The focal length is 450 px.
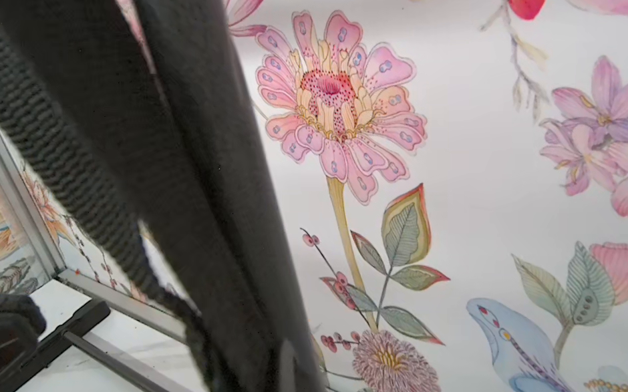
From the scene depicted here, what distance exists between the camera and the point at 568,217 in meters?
0.286

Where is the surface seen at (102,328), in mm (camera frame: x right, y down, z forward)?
(-310, 178, 657)

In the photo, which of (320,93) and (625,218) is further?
(320,93)

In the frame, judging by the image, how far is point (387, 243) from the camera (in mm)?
381

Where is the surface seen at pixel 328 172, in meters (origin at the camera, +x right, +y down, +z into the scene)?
(0.011, -0.020, 0.383)

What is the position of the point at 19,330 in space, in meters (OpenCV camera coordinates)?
(-0.095, 0.040, 0.144)

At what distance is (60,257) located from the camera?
85.2 cm

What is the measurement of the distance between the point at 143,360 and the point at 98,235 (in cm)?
56.9

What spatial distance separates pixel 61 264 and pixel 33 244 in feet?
0.199

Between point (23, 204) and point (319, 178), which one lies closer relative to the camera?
point (319, 178)

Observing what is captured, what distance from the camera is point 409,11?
0.279 m

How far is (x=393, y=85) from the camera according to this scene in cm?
31.0

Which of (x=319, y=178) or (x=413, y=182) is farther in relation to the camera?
(x=319, y=178)

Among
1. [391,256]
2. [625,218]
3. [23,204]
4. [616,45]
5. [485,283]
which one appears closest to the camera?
[616,45]

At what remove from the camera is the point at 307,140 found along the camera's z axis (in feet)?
1.245

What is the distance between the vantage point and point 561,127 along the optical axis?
0.859ft

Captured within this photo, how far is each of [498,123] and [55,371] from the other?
0.616 meters

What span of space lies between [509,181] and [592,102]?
0.067 m

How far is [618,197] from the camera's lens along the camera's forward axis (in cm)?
26.2

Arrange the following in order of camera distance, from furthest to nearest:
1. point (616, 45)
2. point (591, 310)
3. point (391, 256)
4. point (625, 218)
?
point (391, 256) > point (591, 310) > point (625, 218) > point (616, 45)

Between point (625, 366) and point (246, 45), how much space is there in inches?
13.86

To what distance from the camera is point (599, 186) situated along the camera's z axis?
26.6 centimetres

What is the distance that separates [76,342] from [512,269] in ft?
1.850
